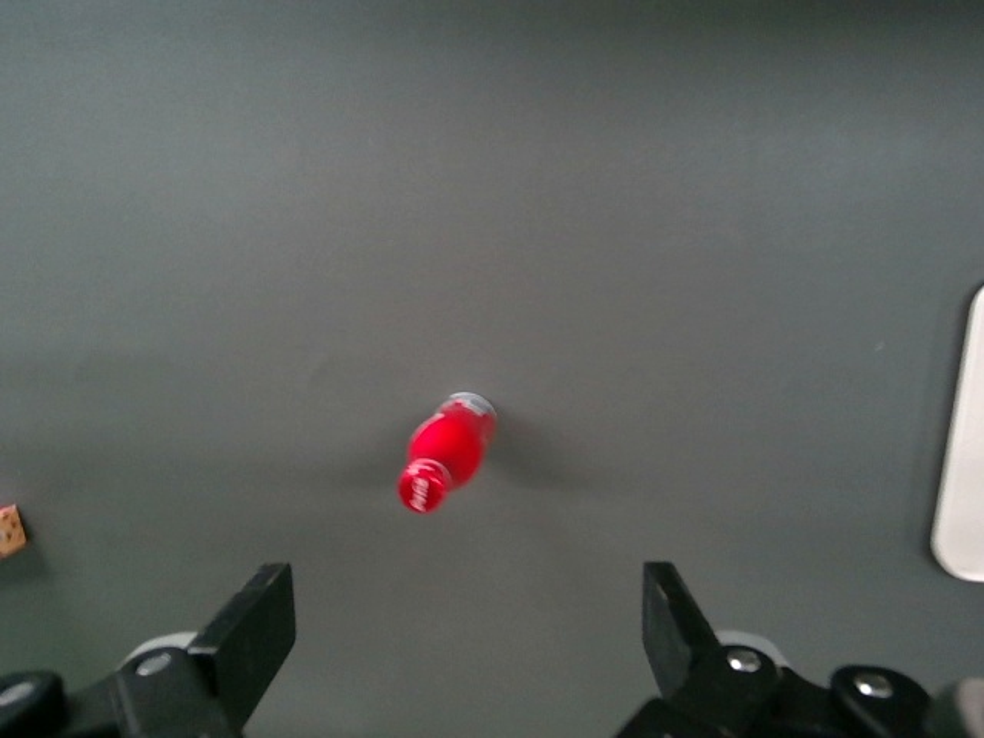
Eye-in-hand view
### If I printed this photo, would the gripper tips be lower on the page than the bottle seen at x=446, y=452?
Yes

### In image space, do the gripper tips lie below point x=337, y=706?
No

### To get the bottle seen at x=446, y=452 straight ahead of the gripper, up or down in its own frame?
Down

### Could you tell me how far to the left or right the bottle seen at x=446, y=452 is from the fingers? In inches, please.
Left 1 inch

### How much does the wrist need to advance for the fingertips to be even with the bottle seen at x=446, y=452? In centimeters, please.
23 centimeters

